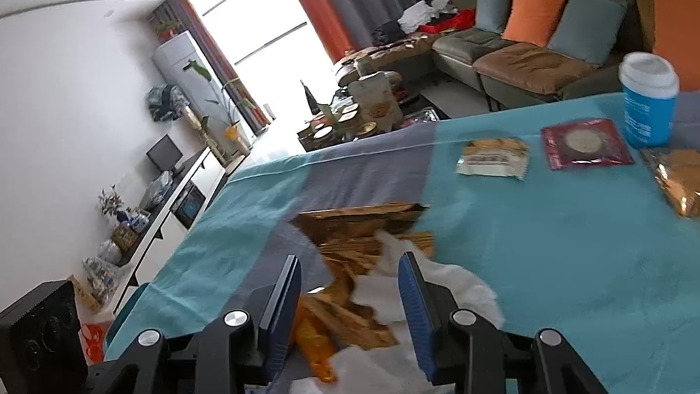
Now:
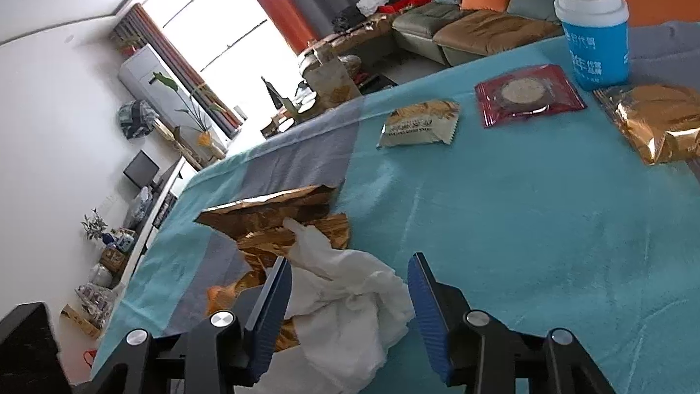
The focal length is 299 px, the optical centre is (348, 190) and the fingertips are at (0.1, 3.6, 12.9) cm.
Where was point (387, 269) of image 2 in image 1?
[484, 285]
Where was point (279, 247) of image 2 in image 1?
[363, 256]
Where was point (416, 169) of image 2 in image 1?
[491, 199]
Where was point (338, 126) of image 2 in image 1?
[410, 146]
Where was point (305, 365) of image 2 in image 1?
[402, 365]
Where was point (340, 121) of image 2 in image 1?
[412, 142]
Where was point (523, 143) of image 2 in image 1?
[583, 188]
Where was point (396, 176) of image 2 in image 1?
[473, 203]
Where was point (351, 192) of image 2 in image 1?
[430, 212]
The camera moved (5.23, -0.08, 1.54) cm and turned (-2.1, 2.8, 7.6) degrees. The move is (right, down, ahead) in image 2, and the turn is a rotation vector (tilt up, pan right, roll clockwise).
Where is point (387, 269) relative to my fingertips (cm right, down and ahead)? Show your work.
Match in image 1: (484, 285)
Lens distortion: too large to triangulate
Depth by eye ≈ 13.2 cm
Right of the camera = (x - centre x) * depth / focal length = (387 - 348) * 13.2 / 299 = 1.7 cm
Down from the camera = (y - centre y) * depth / focal length = (269 - 190) * 13.2 / 299 = 3.5 cm
Offset = (right, down, depth) - fingertips = (1.7, 3.5, 13.2) - (0.1, 3.6, 12.9) = (1.6, -0.1, 0.3) cm
Between the fingers? yes
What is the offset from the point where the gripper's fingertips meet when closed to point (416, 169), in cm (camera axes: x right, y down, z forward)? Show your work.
Match in image 1: (491, 199)
Lens distortion: too large to triangulate
Depth by eye ≈ 19.6 cm
Right of the camera = (x - centre x) * depth / focal length = (416 - 348) * 19.6 / 299 = 4.5 cm
Down from the camera = (y - centre y) * depth / focal length = (169 - 190) * 19.6 / 299 = -1.4 cm
Offset = (right, down, depth) - fingertips = (4.5, -1.4, 19.6) - (0.1, 3.6, 12.9) = (4.4, -5.0, 6.7) cm
Between the fingers? no
